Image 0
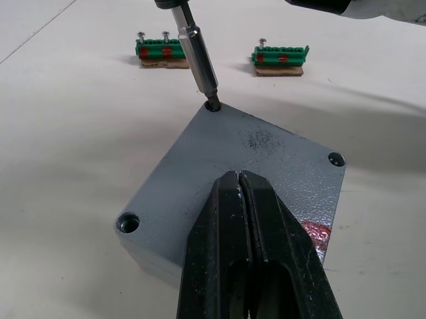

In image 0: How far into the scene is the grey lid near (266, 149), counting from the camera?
12cm.

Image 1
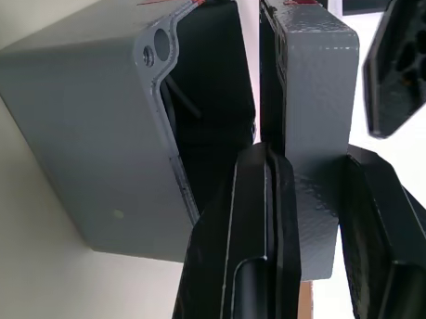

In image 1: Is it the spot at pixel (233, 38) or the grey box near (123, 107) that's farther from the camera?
The spot at pixel (233, 38).

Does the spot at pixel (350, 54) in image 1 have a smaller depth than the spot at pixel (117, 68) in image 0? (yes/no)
Yes.

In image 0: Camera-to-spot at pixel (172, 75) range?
22cm.

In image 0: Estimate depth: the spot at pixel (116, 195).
16cm.

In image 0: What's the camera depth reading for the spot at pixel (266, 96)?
22cm.

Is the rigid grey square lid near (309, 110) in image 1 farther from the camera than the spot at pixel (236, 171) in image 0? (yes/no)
No.

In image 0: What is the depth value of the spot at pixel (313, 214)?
10cm.

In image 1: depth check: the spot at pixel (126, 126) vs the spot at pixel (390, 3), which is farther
The spot at pixel (390, 3).

